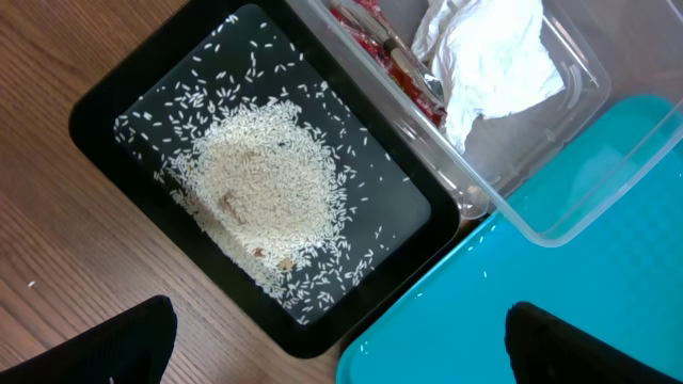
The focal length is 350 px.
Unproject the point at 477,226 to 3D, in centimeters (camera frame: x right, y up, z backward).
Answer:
(12.4, -3.1, -31.8)

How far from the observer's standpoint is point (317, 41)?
0.282 m

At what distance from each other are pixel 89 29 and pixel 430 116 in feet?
0.954

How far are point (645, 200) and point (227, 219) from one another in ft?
1.322

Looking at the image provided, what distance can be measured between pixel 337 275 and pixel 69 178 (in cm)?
24.9

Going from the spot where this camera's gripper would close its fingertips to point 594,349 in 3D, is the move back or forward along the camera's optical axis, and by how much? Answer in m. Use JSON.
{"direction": "back", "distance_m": 0.029}

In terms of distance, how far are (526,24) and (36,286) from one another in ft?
1.574

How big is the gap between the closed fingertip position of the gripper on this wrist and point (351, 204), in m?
0.221

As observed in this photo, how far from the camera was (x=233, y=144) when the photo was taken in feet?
0.984

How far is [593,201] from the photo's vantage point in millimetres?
330

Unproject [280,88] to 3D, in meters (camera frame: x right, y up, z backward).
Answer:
(-0.054, 0.091, -0.298)

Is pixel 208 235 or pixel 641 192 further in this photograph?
pixel 641 192

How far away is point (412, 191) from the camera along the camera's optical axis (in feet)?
1.045

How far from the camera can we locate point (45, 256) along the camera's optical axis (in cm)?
30.1

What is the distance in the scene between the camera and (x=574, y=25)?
311mm

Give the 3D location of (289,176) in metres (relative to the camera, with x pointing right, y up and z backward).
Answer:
(-0.047, 0.015, -0.307)

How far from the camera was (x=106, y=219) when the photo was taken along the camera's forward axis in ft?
0.992

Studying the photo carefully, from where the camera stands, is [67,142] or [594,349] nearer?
[594,349]

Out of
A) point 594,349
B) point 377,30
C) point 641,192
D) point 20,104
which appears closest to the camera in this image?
point 594,349

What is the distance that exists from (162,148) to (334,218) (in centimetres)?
16.0

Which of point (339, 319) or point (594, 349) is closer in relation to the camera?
point (594, 349)

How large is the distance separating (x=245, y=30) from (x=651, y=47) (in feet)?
1.220

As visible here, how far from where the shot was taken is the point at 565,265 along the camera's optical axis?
33.9 cm

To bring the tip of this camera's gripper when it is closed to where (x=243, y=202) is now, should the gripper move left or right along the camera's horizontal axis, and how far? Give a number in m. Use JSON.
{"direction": "left", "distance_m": 0.086}

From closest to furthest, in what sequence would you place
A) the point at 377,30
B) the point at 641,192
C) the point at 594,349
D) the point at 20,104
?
the point at 594,349, the point at 377,30, the point at 20,104, the point at 641,192

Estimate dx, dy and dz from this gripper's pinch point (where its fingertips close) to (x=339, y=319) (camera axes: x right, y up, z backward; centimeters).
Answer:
(-0.2, -8.1, -21.8)

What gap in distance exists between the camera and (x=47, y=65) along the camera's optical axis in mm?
285
